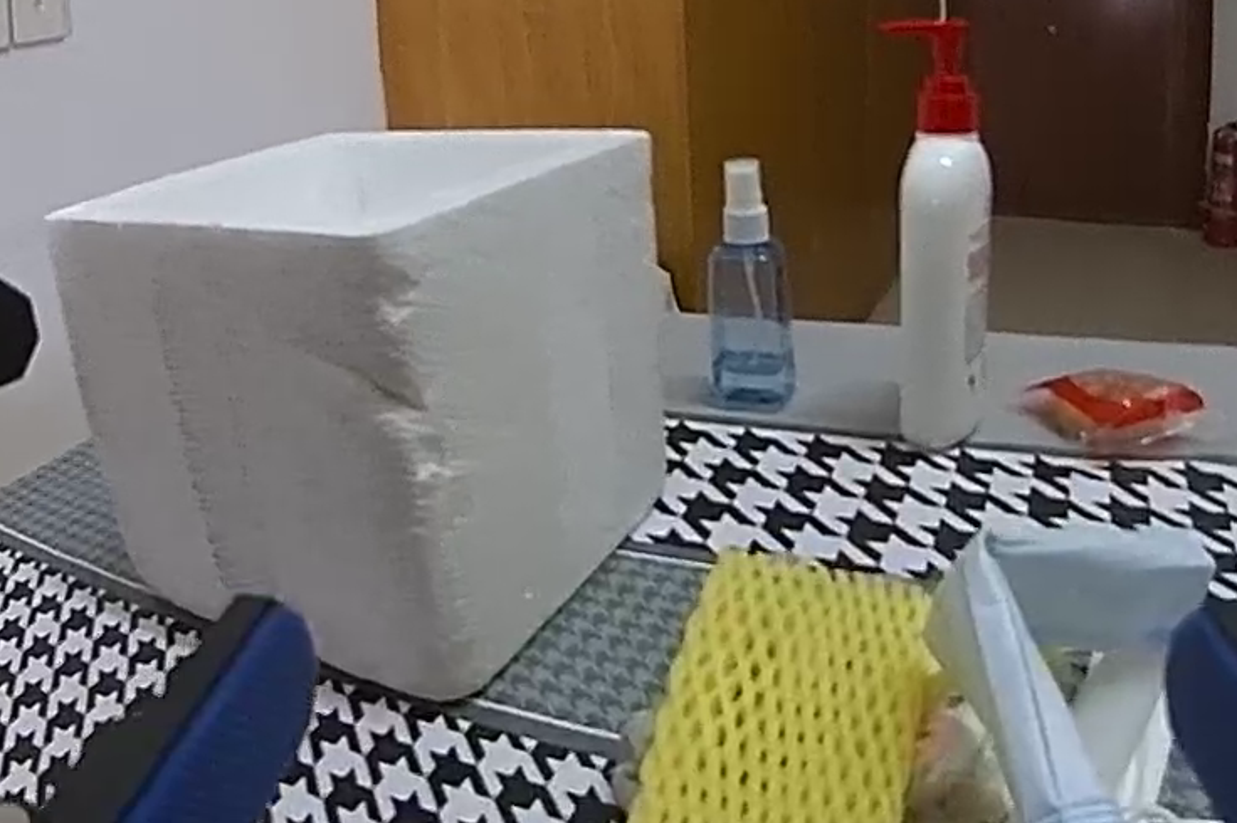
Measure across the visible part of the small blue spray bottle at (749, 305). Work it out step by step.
Actual span ≈ 12.9 cm
Endpoints: (744, 158), (754, 406)
Span in pixels = √((754 − 744)² + (406 − 158)²) = 248 px
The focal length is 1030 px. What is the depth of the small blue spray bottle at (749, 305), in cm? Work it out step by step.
Distance from the camera = focal length × actual span ÷ span in pixels = 1030 × 12.9 ÷ 248 = 53.6 cm
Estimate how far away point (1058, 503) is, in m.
0.424
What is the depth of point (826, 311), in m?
2.462
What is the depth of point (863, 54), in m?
2.664
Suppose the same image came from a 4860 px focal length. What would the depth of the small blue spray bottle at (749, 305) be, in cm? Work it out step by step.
Distance from the camera = focal length × actual span ÷ span in pixels = 4860 × 12.9 ÷ 248 = 252.8 cm
